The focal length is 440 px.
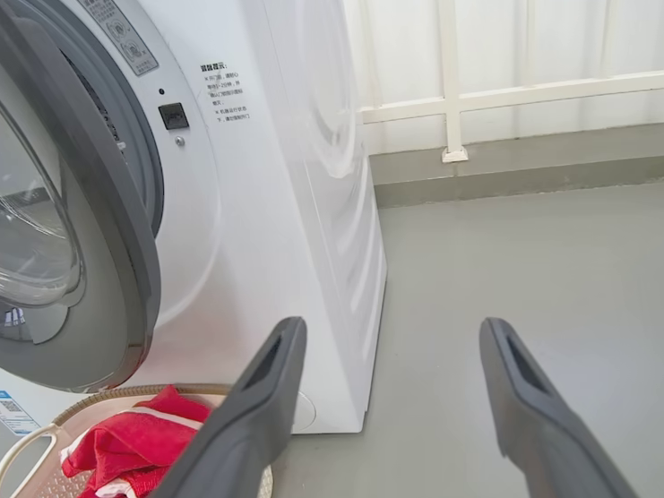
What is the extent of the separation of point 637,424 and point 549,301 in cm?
29.5

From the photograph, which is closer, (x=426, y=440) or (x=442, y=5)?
(x=426, y=440)

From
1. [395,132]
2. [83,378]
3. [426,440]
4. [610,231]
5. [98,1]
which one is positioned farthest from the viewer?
[395,132]

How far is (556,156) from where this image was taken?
3.999 ft

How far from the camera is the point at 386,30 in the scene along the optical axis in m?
1.267

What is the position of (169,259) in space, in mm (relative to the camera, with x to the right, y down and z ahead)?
(-184, 13, 522)

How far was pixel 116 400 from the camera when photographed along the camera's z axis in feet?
2.028

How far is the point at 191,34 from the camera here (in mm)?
379

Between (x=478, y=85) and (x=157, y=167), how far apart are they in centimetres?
108.6

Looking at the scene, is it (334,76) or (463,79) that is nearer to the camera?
(334,76)

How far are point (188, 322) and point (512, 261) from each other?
2.307 ft

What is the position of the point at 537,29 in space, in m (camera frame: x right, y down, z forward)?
(0.549, -0.591, 1.189)

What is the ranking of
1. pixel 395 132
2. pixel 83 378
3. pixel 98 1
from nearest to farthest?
pixel 98 1 → pixel 83 378 → pixel 395 132

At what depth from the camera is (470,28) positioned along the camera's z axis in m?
1.224

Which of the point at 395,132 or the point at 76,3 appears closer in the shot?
the point at 76,3

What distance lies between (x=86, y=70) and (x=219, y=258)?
0.203 m

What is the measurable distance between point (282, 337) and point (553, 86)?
1.363 m

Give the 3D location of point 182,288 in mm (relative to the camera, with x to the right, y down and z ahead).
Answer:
(-175, 48, 534)

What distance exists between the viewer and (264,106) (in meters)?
0.398

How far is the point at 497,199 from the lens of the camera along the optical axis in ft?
4.021

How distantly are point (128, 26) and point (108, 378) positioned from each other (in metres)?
0.333

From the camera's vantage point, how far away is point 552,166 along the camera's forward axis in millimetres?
1169

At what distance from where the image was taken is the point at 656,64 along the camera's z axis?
1153 mm
